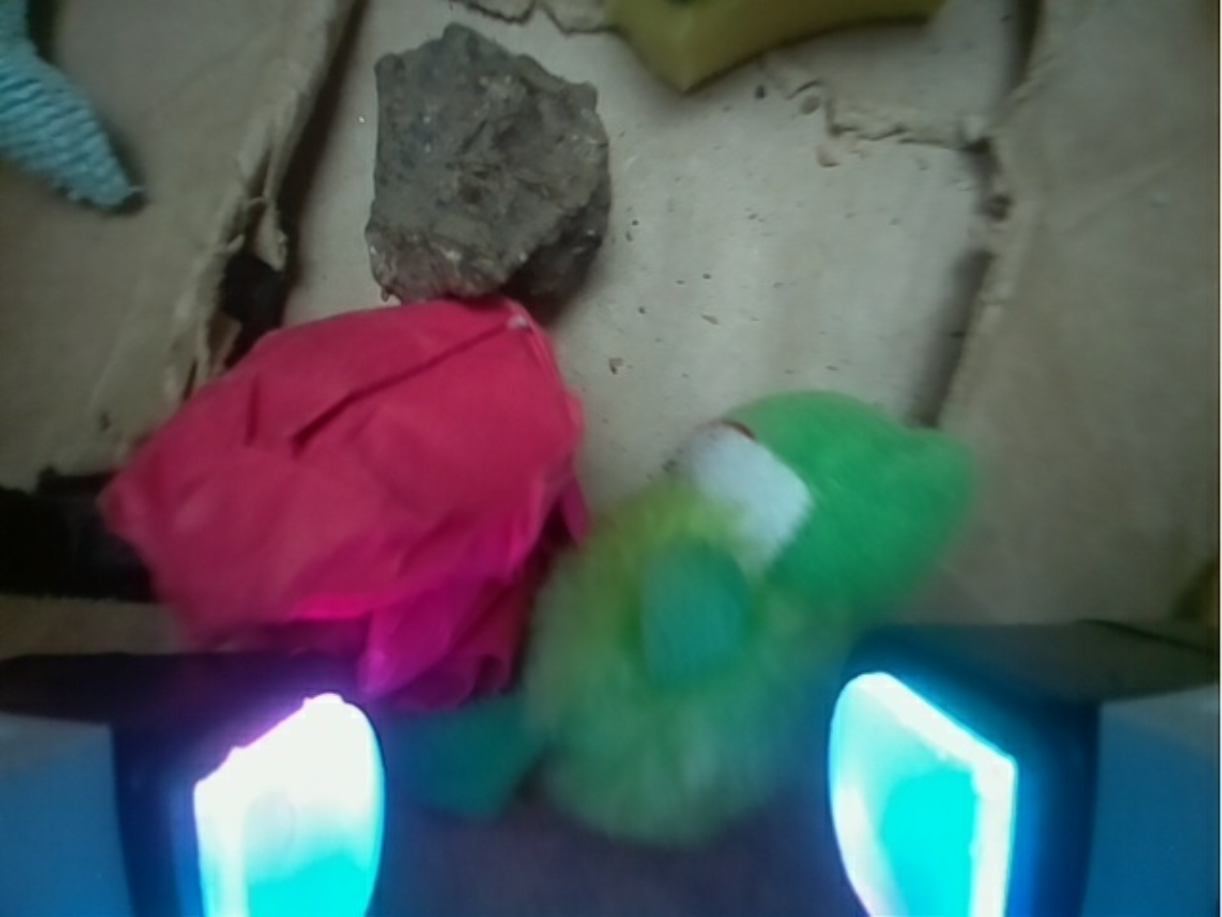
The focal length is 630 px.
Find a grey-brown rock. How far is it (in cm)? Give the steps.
Location: (487, 163)
Edge pixels: (375, 162), (608, 162)
Span in the image = 608 − 375 = 233 px
True span ≈ 3.1 cm
Distance = focal length × true span / span in the image = 630 × 3.1 / 233 = 8.4 cm
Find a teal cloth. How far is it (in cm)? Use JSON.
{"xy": [58, 115], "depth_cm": 8.5}
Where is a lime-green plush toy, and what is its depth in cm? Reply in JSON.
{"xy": [745, 593], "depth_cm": 7.2}
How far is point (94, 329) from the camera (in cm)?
10.0
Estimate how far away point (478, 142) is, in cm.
7.9
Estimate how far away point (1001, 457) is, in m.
0.094
